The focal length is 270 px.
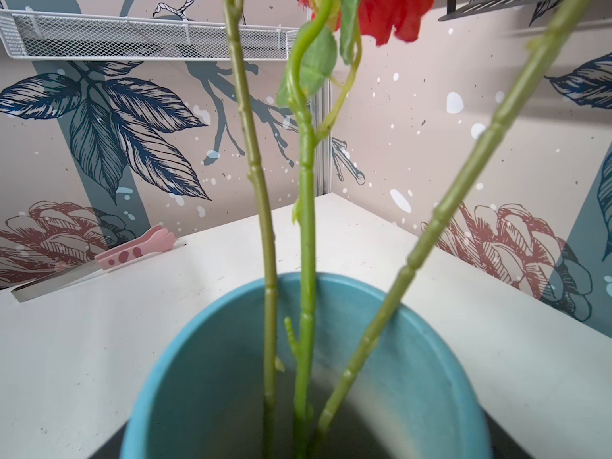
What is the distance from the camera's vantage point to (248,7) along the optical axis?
1.823 ft

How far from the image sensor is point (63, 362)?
337 millimetres

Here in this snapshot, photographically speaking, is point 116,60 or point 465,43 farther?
point 116,60

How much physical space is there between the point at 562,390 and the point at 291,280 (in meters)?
0.36

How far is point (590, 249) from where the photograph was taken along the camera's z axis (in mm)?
338

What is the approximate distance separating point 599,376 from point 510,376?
95mm

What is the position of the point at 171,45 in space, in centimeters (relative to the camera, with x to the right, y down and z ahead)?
(-24.2, -31.2, 48.2)

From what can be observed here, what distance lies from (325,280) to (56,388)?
395 mm

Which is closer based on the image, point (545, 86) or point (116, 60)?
point (545, 86)

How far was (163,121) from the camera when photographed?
55.7 cm

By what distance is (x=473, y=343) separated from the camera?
0.33 m

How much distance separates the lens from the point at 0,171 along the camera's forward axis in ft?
1.53

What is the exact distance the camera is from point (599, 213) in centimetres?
32.3

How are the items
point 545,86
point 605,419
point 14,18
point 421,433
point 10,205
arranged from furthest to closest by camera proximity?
point 10,205
point 14,18
point 545,86
point 605,419
point 421,433

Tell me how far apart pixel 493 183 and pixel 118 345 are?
58.5 cm

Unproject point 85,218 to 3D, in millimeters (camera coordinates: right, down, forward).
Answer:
(-445, -21, 551)

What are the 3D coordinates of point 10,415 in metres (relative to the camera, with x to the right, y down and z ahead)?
(-0.306, 0.181, 0.288)

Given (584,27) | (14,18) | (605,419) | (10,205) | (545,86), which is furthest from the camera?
(10,205)

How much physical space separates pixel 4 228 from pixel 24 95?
22.4cm

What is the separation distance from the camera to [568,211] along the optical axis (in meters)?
0.35

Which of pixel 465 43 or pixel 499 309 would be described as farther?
pixel 465 43

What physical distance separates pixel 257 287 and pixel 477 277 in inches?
18.02

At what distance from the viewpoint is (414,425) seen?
0.07 m
